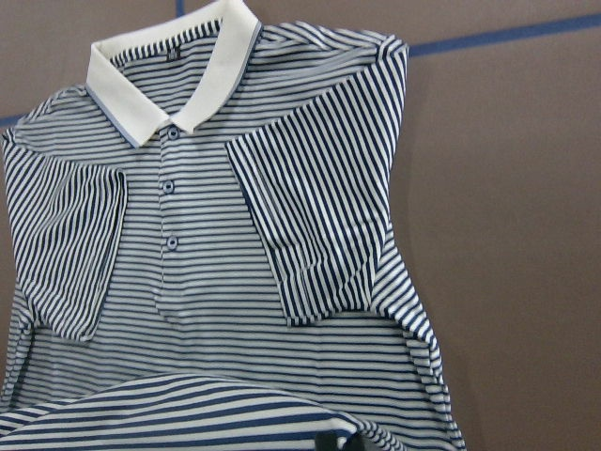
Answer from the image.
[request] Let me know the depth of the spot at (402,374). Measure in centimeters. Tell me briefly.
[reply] Approximately 32.0 centimeters.
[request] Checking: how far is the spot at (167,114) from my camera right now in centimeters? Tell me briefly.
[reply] 39.8 centimeters.
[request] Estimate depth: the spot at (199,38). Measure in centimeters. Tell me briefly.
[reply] Somewhere near 39.9 centimeters.
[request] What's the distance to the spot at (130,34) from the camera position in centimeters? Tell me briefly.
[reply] Estimated at 42.2 centimeters.
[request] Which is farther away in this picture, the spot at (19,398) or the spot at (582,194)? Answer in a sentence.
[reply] The spot at (19,398), it's more distant.
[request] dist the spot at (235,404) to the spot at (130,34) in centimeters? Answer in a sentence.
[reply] My estimate is 36.8 centimeters.
